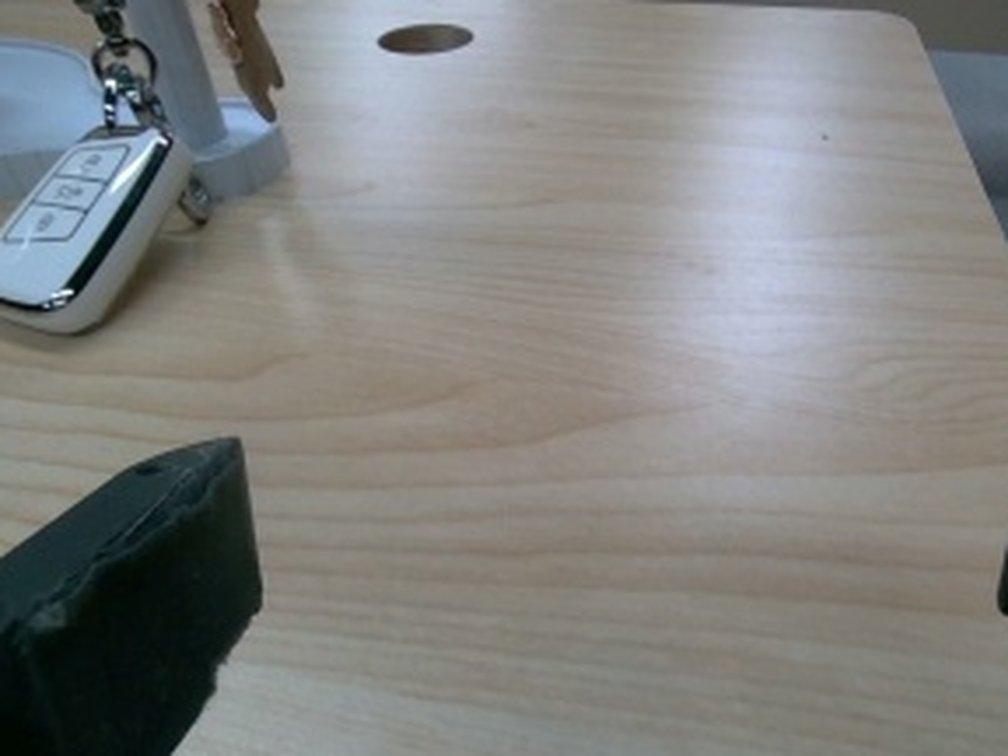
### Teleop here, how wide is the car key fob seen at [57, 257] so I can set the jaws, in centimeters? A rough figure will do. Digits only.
4

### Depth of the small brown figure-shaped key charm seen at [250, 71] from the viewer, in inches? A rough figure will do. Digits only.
10

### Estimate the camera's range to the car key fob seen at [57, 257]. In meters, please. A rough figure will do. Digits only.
0.20

